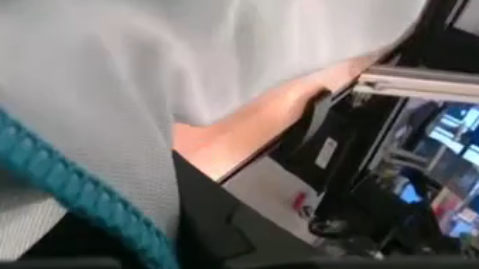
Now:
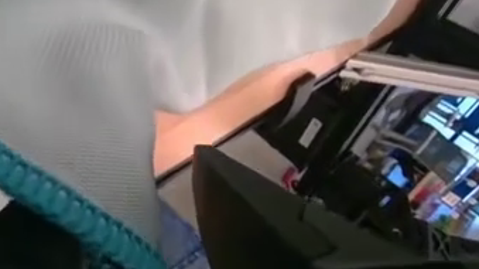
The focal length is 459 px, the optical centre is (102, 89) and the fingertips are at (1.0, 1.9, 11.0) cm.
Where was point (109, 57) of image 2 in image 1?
[139, 71]
